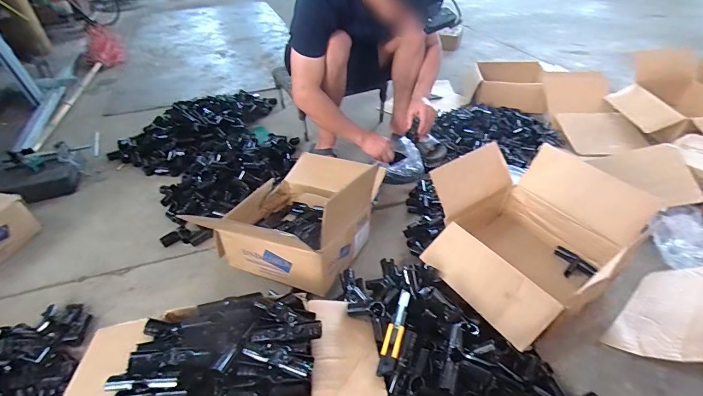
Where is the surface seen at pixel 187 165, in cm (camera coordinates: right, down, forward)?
(-65.1, -12.8, 141.4)

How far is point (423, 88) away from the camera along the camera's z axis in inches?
54.14

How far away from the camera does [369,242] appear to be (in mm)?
1089

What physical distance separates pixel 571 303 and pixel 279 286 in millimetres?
692

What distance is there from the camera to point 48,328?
2.835 ft

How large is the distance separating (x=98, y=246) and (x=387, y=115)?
123.8 centimetres

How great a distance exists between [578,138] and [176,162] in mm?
1650

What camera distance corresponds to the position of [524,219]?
1.07 meters

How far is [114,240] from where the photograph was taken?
110.3cm

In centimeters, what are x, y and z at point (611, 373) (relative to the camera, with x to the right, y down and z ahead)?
(56.5, 38.2, 77.7)

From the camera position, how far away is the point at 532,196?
1046 mm

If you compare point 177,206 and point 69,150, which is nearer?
point 177,206

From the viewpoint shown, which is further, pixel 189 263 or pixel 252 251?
pixel 189 263

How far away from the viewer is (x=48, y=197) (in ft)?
4.41

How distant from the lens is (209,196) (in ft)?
3.80

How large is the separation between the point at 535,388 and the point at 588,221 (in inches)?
19.36

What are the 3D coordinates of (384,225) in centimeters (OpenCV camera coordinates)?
(10.6, 8.8, 115.1)

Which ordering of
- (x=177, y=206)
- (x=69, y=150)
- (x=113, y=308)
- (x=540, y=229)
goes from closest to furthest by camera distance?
1. (x=113, y=308)
2. (x=540, y=229)
3. (x=177, y=206)
4. (x=69, y=150)

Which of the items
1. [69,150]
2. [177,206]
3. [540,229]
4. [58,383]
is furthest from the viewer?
[69,150]

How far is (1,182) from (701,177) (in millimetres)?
2515

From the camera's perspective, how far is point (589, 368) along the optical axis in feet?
2.56

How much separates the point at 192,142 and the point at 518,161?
1365 mm

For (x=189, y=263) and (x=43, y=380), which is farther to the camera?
(x=189, y=263)
